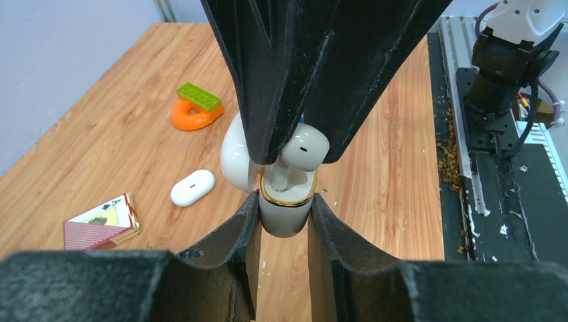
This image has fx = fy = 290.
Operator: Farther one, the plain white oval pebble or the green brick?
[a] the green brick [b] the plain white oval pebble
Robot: [a]
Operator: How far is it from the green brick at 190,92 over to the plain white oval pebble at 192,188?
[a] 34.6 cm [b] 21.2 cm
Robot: [b]
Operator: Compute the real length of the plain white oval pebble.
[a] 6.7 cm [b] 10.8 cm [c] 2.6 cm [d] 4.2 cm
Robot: [a]
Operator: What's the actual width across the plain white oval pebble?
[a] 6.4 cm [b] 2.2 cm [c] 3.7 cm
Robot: [c]
